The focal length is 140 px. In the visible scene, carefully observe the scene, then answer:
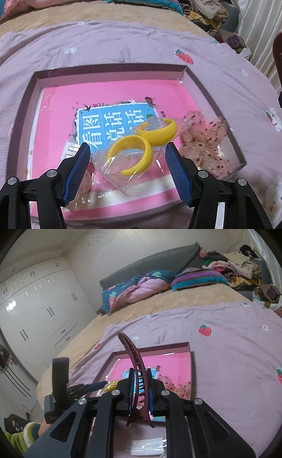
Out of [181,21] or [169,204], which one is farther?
[181,21]

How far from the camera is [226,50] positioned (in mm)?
538

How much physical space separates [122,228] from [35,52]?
411mm

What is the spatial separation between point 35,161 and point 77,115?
0.307ft

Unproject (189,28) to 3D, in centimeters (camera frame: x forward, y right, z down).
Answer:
(64.1, 26.6, -44.8)

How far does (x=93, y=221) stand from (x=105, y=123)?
13.3 cm

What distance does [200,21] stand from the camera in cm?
130.8

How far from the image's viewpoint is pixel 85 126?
19.3 cm

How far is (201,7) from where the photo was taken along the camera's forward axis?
1183 mm

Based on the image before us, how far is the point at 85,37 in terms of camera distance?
0.351m

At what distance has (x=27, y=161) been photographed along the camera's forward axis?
0.141 metres

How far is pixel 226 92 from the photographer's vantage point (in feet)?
1.049

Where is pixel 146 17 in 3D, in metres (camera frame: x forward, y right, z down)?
(0.625, 0.039, -0.497)

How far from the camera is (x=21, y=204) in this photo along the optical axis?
0.145ft

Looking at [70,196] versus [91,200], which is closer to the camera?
[70,196]

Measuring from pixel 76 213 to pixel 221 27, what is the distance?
80.58 inches

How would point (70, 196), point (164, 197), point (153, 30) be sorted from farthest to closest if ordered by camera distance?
point (153, 30) > point (164, 197) > point (70, 196)

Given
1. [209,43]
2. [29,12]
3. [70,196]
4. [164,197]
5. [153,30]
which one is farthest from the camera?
[29,12]

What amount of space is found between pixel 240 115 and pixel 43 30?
619 millimetres

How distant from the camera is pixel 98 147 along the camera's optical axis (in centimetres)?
17.9

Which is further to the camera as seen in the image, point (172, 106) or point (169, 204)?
point (172, 106)

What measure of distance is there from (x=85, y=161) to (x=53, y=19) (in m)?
0.732

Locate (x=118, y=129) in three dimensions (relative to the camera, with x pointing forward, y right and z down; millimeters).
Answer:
(200, -30, 21)
